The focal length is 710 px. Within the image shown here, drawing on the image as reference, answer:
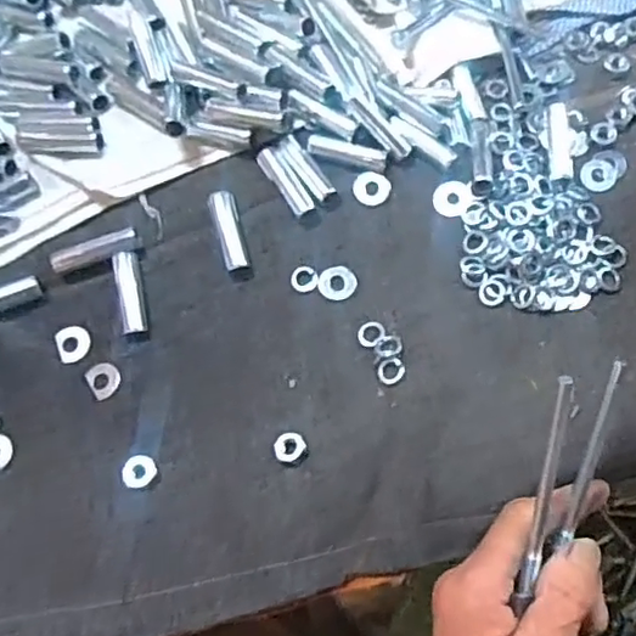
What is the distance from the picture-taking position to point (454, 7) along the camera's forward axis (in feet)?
1.290

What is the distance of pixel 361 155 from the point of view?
1.244ft

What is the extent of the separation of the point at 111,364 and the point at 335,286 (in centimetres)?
11.6

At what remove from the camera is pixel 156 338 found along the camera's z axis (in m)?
0.374

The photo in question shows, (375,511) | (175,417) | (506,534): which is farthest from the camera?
(175,417)

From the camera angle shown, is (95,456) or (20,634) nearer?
(20,634)

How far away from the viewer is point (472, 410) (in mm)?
328

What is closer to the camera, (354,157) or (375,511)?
(375,511)

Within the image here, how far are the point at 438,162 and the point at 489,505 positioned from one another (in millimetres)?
179

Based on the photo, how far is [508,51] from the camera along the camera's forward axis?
1.242 feet

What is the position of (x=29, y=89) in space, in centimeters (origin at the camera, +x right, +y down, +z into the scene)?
(-16.0, -13.1, 42.9)

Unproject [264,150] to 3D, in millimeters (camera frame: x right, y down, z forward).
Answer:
(-27, -90, 383)

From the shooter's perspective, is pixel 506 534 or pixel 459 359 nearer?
pixel 506 534

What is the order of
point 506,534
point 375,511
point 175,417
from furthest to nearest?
point 175,417 → point 375,511 → point 506,534

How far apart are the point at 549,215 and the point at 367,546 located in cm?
18.7

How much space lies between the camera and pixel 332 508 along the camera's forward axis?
12.67 inches

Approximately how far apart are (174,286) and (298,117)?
11.1 centimetres

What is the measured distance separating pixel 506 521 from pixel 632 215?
0.177 meters

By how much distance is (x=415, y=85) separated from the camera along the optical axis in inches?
15.26

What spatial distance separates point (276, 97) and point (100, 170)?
102 mm

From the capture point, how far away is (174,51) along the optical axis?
0.409m

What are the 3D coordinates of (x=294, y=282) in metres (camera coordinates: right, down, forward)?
(-0.010, -0.018, 0.367)

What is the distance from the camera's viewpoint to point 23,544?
1.095 feet
